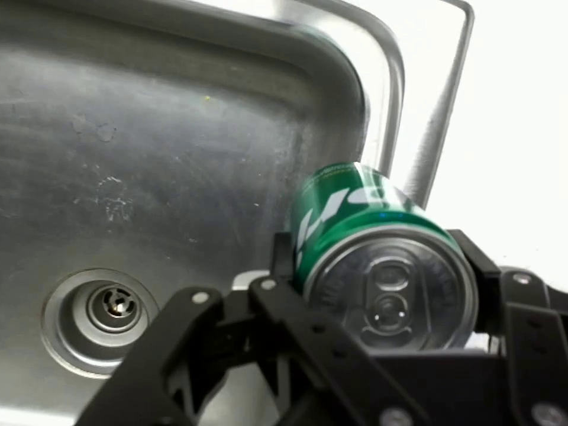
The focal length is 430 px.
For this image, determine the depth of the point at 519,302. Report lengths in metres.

0.114

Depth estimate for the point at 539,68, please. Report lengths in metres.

0.287

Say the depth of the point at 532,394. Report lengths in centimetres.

7.4

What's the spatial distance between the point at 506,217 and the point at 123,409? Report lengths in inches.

11.7

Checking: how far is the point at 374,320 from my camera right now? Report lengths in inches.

5.7

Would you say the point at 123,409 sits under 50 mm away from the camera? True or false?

False

